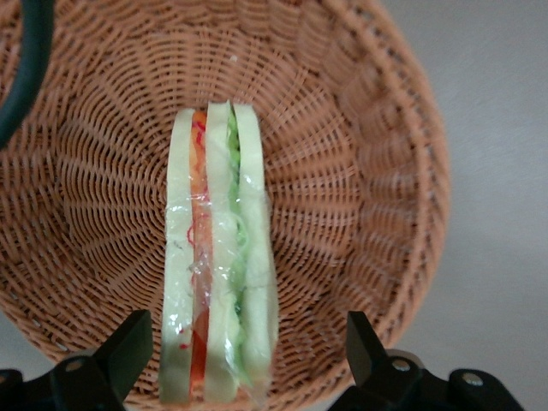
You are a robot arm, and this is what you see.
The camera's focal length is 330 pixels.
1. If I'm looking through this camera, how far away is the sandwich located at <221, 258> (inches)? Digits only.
5.7
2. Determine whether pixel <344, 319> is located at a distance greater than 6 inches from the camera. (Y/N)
Y
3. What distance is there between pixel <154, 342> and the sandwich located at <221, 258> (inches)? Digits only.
5.4
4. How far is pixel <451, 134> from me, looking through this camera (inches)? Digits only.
8.4
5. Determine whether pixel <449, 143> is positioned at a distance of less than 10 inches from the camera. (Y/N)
Y
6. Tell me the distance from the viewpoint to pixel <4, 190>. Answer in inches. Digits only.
8.6
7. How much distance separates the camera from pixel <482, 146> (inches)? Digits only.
8.4
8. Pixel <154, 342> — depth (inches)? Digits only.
9.5
